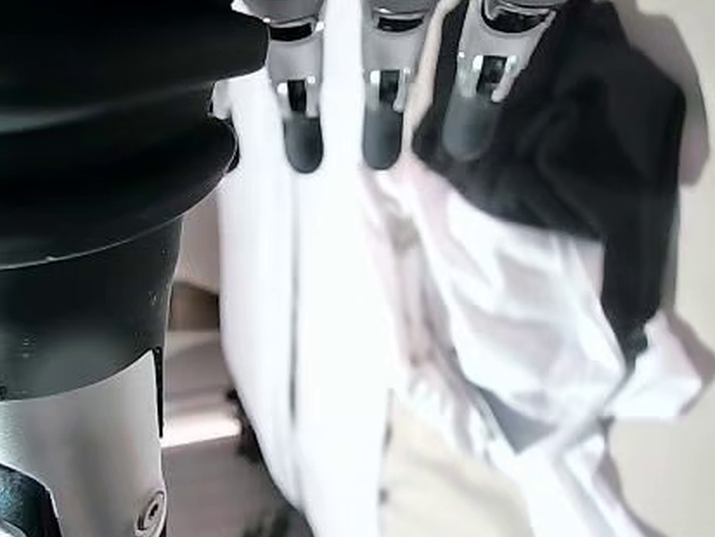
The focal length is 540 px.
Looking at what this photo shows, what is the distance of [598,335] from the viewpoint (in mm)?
380

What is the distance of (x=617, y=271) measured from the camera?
35.8cm

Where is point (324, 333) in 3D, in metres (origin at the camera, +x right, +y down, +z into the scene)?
(-0.052, 0.103, 0.848)

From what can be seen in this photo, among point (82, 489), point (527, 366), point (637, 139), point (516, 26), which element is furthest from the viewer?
point (527, 366)

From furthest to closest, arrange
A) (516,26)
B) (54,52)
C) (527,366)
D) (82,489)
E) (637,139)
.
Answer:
(527,366), (637,139), (516,26), (82,489), (54,52)

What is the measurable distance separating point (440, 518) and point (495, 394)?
0.254 meters

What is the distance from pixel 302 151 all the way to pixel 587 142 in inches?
9.55

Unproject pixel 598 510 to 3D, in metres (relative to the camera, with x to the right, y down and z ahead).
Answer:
(0.179, 0.182, 0.417)

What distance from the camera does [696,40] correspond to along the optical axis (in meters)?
0.342

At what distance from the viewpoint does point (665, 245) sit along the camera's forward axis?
1.169 ft

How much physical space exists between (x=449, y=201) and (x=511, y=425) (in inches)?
6.94

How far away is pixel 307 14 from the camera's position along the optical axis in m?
0.120

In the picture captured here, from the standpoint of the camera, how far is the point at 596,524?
41.6 cm

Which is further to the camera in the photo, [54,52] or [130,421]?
[130,421]

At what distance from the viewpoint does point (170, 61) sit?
5.3 centimetres

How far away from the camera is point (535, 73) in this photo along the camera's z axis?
14.44 inches

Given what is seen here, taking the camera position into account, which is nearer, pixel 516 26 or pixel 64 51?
pixel 64 51

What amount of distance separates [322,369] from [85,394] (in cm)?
81.8

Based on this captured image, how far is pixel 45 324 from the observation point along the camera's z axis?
6.0 cm

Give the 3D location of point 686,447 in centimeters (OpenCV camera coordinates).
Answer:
(21.2, 11.7, 37.0)

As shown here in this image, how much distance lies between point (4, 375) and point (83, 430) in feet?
0.042

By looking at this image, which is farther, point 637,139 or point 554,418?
point 554,418
